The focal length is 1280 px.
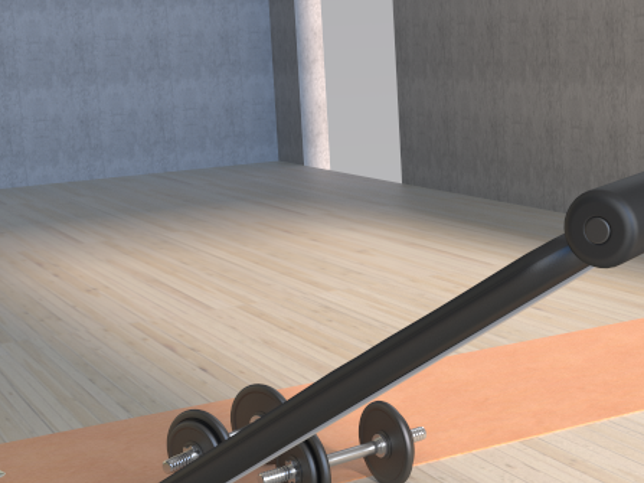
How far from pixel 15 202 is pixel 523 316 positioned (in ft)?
14.5

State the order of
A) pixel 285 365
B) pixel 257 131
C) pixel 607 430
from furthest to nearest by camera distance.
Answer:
pixel 257 131 > pixel 285 365 > pixel 607 430

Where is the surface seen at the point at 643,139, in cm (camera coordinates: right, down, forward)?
(137, -43, 535)

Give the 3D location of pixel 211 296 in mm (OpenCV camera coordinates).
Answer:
(-388, 191, 4609)

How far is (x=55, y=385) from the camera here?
11.7 ft

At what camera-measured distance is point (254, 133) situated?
906cm

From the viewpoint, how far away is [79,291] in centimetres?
485

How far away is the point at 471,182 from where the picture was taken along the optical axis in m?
6.72

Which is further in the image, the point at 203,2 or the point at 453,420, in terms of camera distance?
the point at 203,2

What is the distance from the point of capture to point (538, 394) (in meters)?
3.14

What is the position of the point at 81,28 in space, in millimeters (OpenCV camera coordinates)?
(-1562, -1396, 8479)

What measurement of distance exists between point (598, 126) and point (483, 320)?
4.37m

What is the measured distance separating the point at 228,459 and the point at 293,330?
7.64 feet

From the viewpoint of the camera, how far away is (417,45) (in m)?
7.08

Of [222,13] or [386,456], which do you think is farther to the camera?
[222,13]

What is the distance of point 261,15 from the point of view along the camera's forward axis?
898 cm

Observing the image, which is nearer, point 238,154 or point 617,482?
point 617,482

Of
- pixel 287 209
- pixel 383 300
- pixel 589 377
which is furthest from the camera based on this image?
pixel 287 209

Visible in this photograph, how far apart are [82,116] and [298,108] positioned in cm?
142

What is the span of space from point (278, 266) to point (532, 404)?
7.10 feet

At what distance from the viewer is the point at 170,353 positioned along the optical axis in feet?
12.5

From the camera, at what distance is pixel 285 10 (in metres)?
8.72

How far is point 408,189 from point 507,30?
1.29 metres
